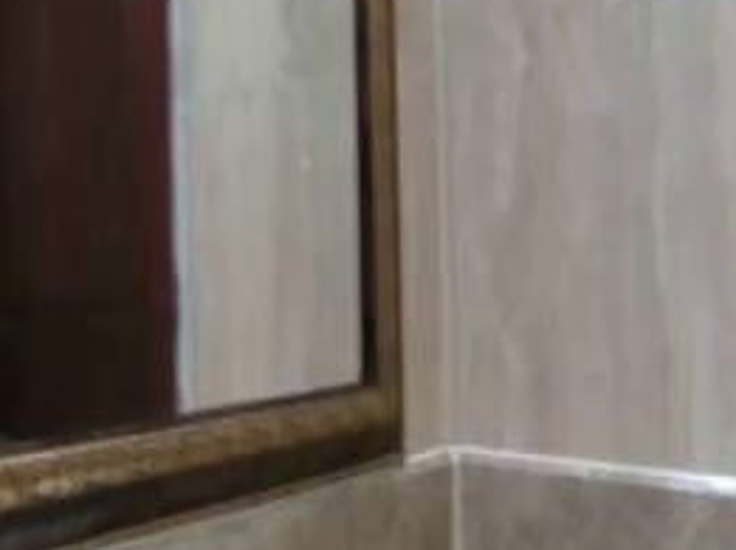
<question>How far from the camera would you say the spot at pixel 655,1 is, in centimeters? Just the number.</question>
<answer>76.8</answer>
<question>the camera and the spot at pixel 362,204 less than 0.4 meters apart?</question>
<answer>no</answer>
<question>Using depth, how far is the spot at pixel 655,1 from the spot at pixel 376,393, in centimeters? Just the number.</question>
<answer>31.0</answer>
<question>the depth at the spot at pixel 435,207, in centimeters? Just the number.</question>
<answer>87.0</answer>
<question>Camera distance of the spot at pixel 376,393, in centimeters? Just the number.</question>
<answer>74.7</answer>
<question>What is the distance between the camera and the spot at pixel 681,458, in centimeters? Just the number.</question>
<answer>74.8</answer>
